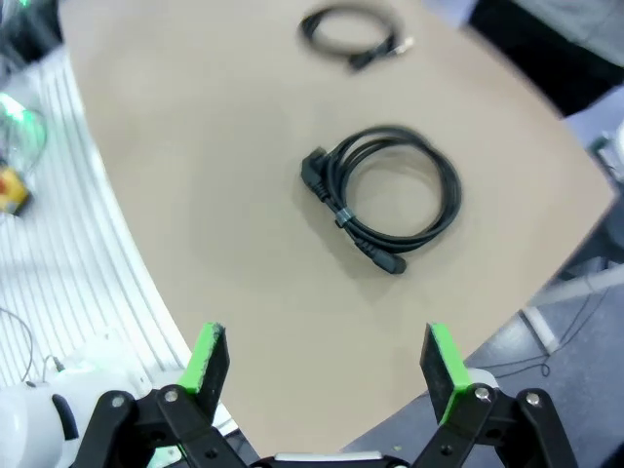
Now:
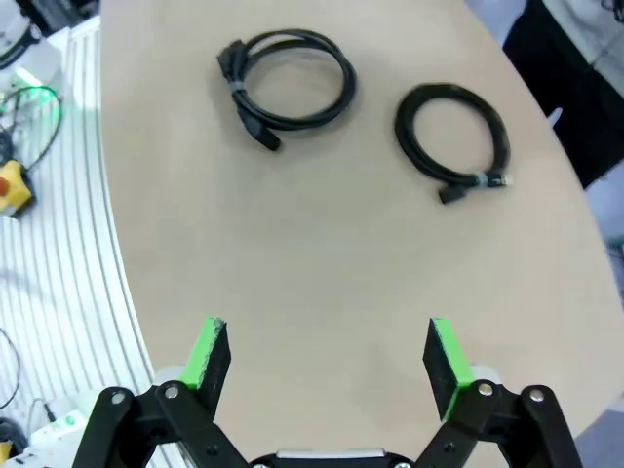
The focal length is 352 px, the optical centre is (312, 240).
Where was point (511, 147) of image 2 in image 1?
[404, 24]
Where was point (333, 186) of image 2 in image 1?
[260, 79]
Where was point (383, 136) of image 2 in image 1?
[293, 40]
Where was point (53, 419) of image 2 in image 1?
[62, 369]
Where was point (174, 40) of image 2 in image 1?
[125, 30]
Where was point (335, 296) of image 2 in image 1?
[276, 149]
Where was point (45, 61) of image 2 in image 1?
[23, 89]
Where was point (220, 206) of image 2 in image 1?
[177, 116]
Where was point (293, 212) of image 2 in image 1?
[232, 103]
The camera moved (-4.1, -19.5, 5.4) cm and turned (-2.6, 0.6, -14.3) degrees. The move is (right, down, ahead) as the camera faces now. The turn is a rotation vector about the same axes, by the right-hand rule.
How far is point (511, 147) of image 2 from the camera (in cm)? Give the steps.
In image 1: (404, 24)
Lens distortion: too large to triangulate
Depth ≈ 40.4 cm
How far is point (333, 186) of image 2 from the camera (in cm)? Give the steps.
In image 1: (260, 79)
Lens distortion: too large to triangulate
Depth ≈ 38.3 cm
